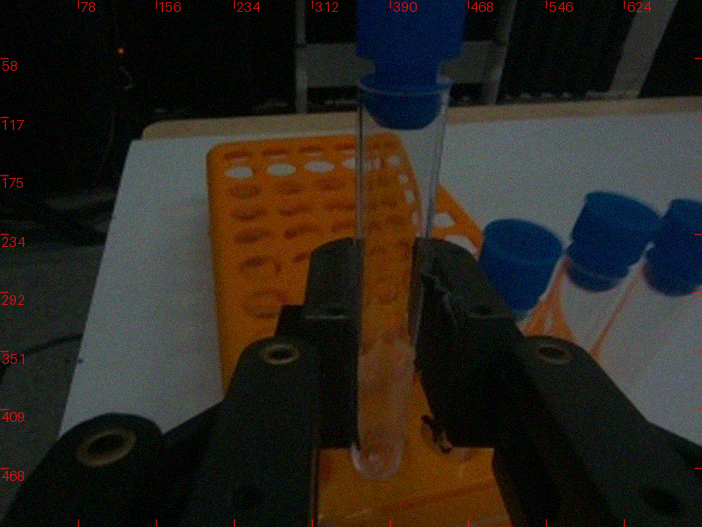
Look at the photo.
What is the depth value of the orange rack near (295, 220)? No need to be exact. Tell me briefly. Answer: Close to 227 mm.
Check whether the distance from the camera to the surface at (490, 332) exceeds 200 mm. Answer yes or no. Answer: no
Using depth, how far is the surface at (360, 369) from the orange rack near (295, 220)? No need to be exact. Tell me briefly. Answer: Around 146 mm.
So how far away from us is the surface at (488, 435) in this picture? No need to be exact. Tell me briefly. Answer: 81 mm, roughly.
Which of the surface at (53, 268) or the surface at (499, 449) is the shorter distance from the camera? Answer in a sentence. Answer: The surface at (499, 449) is nearer the lens.
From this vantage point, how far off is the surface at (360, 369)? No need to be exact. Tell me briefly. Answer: About 90 mm.
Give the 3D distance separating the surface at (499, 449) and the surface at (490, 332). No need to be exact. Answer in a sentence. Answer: My estimate is 19 mm.
